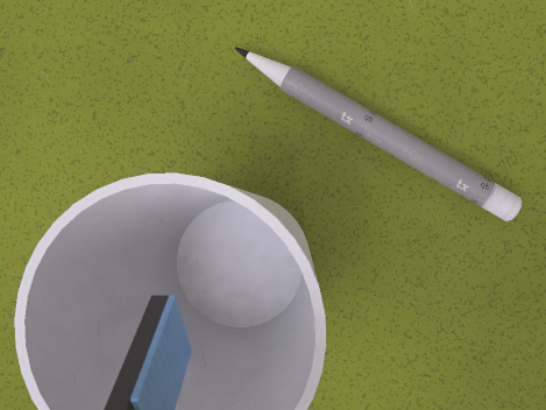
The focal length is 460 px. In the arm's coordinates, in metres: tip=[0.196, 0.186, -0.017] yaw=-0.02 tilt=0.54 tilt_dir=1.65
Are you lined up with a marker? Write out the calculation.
Marker: pixel (389, 136)
Where the gripper would land: (369, 252)
Gap right in the picture ≈ 0.010 m
Gap up in the picture ≈ 0.052 m
Picture right, in the arm's axes = (cos(yaw), sin(yaw)) = (cos(-0.02), sin(-0.02)) = (1.000, -0.020)
Picture up, in the arm's axes = (-sin(yaw), cos(yaw)) = (0.020, 1.000)
Move = gap right × picture right + gap up × picture up = 0.010 × (1.000, -0.020) + 0.052 × (0.020, 1.000) = (0.011, 0.052) m
Target = tip + move = (0.196, 0.186) + (0.011, 0.052) = (0.207, 0.238) m
Length of the move = √(0.011² + 0.052²) = 0.053 m
Lined up (within 0.02 m)? 0.053 ≥ 0.02, so no
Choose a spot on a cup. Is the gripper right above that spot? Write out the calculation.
Cup: pixel (213, 287)
Where the gripper would land: (369, 252)
Gap right in the picture ≈ -0.070 m
Gap up in the picture ≈ -0.013 m
Picture right, in the arm's axes = (cos(yaw), sin(yaw)) = (cos(-0.02), sin(-0.02)) = (1.000, -0.020)
Picture up, in the arm's axes = (-sin(yaw), cos(yaw)) = (0.020, 1.000)
Move = gap right × picture right + gap up × picture up = -0.070 × (1.000, -0.020) + (-0.013) × (0.020, 1.000) = (-0.070, -0.012) m
Target = tip + move = (0.196, 0.186) + (-0.070, -0.012) = (0.126, 0.174) m
Length of the move = √((-0.070)² + (-0.012)²) = 0.071 m
Lined up (within 0.02 m)? 0.071 ≥ 0.02, so no
